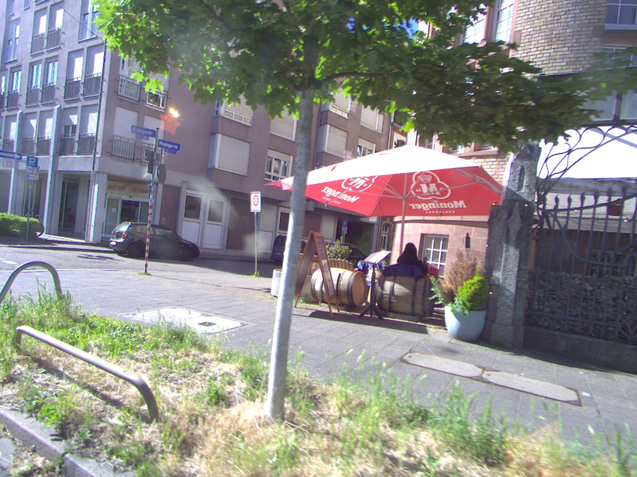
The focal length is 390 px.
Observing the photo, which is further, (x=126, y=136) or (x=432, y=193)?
(x=126, y=136)

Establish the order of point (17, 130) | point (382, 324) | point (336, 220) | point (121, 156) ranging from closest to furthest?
point (382, 324), point (121, 156), point (17, 130), point (336, 220)

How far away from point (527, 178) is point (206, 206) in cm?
1920

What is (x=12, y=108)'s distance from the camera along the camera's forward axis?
22846 mm

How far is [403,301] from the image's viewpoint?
669 cm

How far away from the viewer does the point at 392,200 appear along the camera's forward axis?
994cm

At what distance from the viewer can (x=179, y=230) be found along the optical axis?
21125 mm

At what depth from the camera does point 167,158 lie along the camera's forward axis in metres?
20.4

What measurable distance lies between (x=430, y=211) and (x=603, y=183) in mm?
4390

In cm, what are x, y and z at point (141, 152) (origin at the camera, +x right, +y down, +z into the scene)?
(-888, -418, 1950)

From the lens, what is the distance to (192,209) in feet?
71.8

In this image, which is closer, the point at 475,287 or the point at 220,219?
the point at 475,287

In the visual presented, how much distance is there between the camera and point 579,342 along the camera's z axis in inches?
205

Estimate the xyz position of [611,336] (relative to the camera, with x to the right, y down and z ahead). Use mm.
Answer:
(3800, 1238, 5245)

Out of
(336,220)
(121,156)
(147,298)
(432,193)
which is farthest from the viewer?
(336,220)

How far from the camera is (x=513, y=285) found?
5.38m

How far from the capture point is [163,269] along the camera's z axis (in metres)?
13.4

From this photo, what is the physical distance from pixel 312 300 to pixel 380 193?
337cm

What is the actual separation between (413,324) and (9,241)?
16.8 metres

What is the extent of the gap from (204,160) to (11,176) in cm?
1137

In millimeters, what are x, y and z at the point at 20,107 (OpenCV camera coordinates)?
(-17372, -7357, 22329)

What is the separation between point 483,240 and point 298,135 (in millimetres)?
8132

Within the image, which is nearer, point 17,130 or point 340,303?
point 340,303
